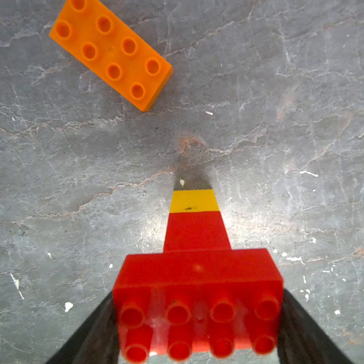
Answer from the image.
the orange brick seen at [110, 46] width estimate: 32 mm
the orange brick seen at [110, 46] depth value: 124 mm
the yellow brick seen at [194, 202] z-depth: 150 mm
